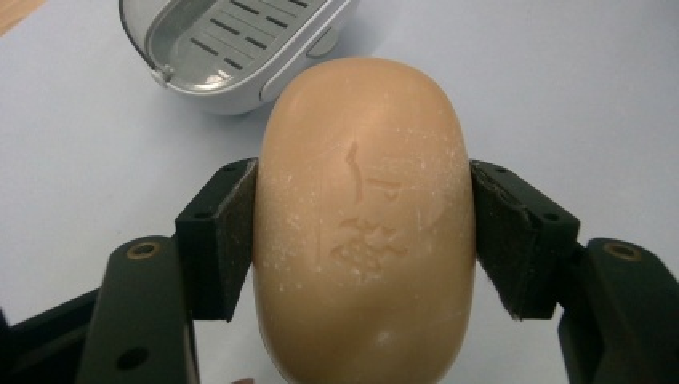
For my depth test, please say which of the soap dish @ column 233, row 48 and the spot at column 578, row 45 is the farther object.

The spot at column 578, row 45.

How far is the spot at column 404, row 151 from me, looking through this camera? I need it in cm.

8.6 centimetres.

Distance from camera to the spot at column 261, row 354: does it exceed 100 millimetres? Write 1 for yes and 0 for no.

1

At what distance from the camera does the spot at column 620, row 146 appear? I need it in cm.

20.8 centimetres.

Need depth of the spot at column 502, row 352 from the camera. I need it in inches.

7.1 inches.

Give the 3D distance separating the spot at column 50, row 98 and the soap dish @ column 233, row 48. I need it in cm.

13.2 centimetres.

